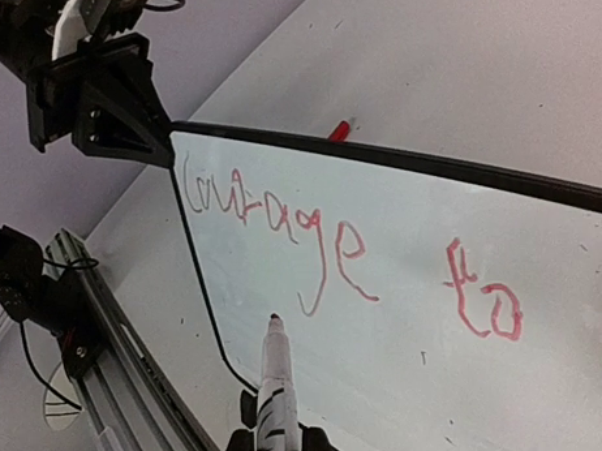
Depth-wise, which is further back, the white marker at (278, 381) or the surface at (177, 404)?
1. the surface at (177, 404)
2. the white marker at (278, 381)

1. the surface at (177, 404)

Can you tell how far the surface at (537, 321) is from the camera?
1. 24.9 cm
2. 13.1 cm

2. 13.1 cm

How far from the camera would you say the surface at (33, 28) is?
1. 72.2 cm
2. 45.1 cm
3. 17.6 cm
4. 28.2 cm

4. 28.2 cm

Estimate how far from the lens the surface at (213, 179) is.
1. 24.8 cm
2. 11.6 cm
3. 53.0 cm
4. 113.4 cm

1. 24.8 cm

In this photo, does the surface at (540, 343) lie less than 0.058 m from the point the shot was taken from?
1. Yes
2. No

2. No

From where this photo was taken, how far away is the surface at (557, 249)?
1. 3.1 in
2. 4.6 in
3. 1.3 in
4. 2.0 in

2. 4.6 in

